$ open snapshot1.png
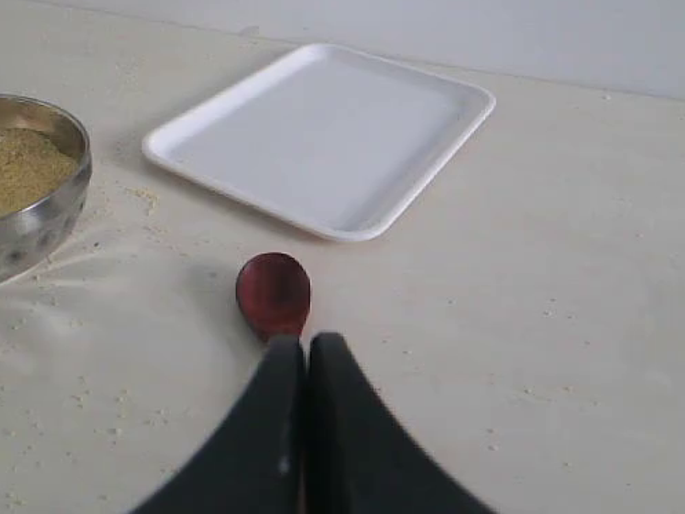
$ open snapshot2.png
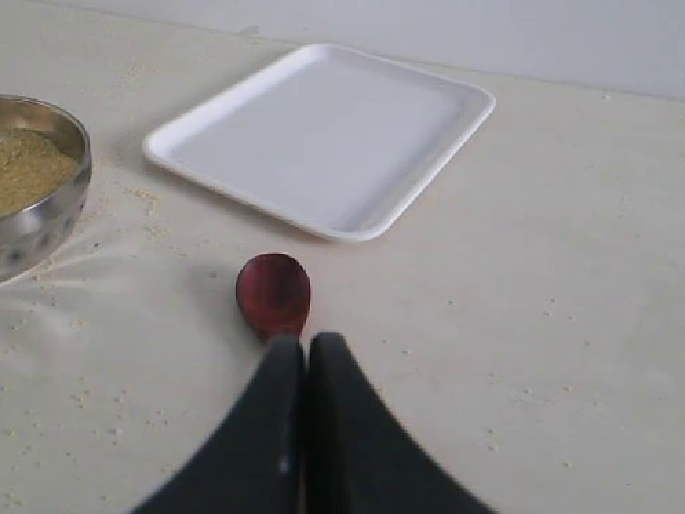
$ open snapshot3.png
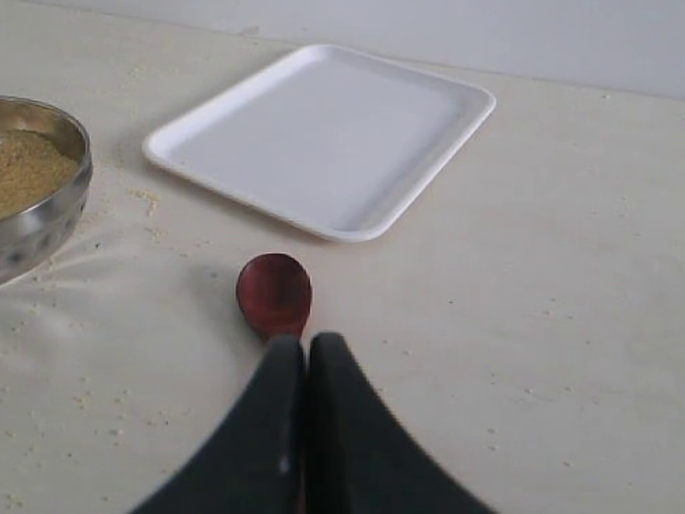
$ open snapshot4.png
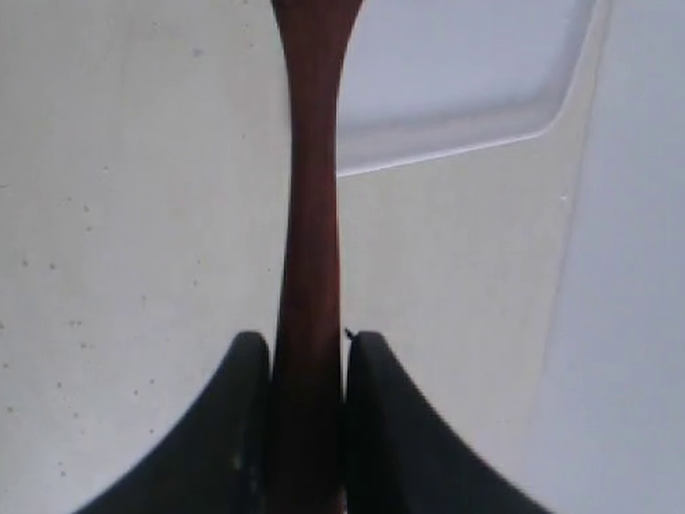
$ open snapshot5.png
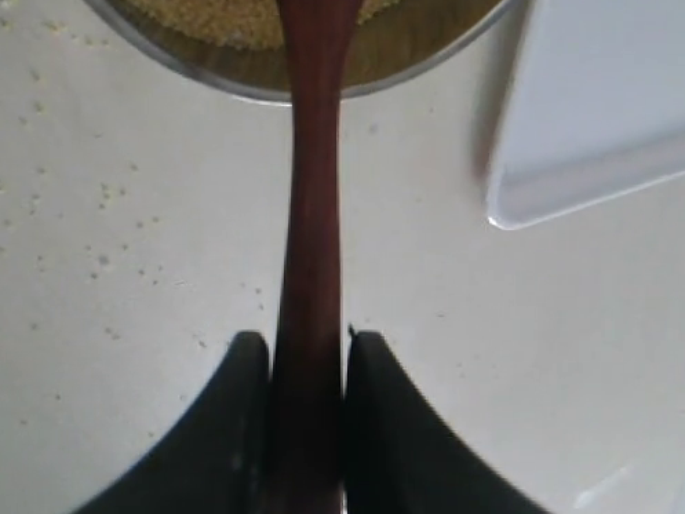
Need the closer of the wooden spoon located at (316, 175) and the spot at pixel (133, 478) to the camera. the spot at pixel (133, 478)
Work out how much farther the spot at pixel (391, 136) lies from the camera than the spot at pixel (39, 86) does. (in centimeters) 9 centimeters
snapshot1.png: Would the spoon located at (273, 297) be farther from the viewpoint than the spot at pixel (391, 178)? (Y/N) N
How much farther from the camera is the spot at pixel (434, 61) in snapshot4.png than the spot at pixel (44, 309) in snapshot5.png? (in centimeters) 17 centimeters
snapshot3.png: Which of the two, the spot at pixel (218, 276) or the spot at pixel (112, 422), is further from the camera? the spot at pixel (218, 276)
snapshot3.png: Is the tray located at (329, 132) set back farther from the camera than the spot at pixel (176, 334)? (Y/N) Y
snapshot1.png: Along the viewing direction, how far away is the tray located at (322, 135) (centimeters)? 53 centimeters
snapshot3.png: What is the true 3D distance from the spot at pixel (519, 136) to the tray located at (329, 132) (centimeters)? 16 centimeters
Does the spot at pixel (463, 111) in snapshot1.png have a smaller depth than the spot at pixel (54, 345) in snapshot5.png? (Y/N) N
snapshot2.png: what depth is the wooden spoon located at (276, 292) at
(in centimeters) 38 centimeters
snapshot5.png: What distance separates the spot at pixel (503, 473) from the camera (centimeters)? 54 centimeters
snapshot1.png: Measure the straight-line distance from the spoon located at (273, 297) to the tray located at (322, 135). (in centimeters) 20 centimeters
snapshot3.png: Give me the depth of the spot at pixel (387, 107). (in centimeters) 58 centimeters
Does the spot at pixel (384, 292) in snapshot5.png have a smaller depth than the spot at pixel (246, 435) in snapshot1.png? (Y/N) N
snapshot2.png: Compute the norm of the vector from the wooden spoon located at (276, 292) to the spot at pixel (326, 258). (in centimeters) 5 centimeters
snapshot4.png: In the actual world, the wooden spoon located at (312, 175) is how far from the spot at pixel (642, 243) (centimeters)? 56 centimeters
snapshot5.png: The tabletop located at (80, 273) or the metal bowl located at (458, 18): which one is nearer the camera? the metal bowl
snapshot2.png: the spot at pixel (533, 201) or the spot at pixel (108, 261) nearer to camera the spot at pixel (108, 261)
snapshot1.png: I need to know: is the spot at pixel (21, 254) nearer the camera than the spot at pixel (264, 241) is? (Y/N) Y
